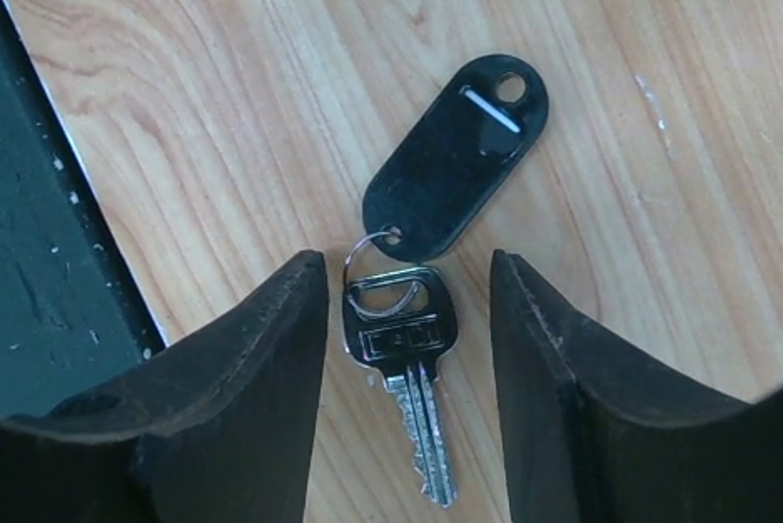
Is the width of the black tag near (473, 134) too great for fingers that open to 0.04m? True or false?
false
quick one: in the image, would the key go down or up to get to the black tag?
up
